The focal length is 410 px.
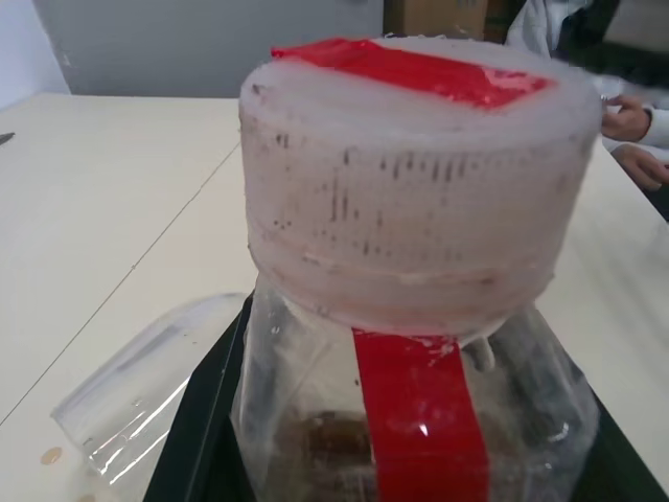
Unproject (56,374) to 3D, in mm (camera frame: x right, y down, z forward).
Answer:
(-161, 69, 238)

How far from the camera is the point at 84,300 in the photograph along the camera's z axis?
0.287m

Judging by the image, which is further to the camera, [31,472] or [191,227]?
[191,227]

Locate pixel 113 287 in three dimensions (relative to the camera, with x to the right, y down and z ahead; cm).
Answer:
(-15.8, 2.2, 29.6)

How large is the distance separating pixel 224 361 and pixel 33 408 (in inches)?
8.57

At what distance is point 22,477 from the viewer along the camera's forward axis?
0.193m

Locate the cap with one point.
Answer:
(418, 177)

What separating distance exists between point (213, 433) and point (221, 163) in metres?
0.414

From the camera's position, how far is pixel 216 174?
42.3 cm

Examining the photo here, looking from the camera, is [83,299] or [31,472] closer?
[31,472]

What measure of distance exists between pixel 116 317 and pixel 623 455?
0.281m

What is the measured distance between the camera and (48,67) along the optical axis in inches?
27.82

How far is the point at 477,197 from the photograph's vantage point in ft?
0.227

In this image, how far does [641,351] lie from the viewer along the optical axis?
0.230 metres

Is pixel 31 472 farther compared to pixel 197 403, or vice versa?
pixel 31 472

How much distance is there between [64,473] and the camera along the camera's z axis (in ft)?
0.634

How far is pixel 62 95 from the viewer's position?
0.712 m

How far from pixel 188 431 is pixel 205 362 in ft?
0.043
